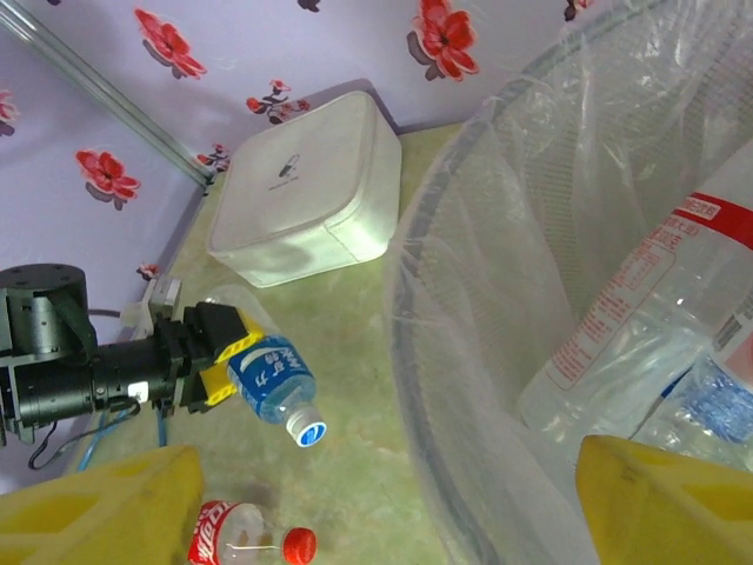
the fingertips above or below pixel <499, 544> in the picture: above
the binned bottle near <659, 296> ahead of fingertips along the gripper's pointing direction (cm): 12.4
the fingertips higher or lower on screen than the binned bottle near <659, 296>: lower
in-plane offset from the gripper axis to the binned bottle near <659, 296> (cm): 13.0 to the right, 2.3 down
